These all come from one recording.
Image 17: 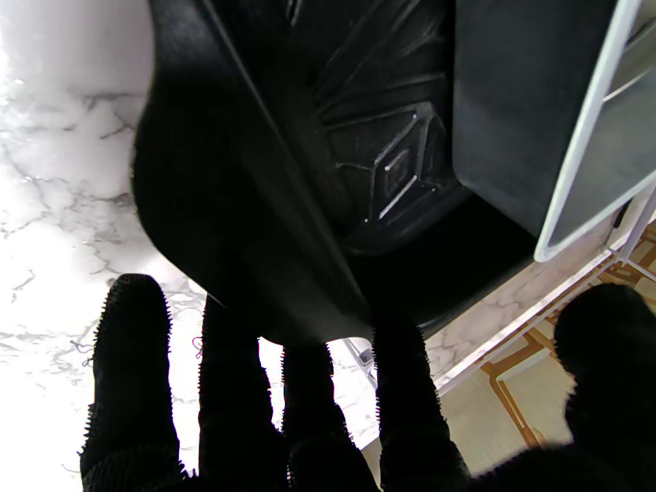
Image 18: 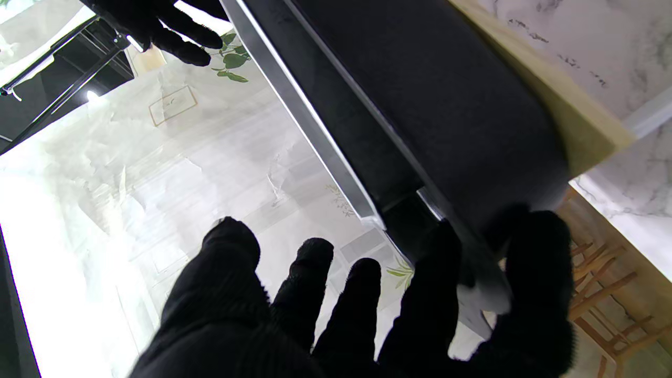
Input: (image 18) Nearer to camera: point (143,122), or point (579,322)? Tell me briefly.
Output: That's point (579,322).
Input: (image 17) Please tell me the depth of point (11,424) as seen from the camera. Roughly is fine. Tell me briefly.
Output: I'd say 17 cm.
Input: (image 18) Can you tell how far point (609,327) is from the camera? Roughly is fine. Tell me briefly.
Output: I'd estimate 58 cm.
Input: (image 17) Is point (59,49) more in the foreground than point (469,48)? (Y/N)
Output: Y.
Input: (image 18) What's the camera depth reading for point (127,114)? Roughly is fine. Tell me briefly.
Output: Close to 81 cm.
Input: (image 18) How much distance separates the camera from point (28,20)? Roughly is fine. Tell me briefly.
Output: It's about 117 cm away.
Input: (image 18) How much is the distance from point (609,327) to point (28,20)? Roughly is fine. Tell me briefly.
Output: Straight line: 218 cm.
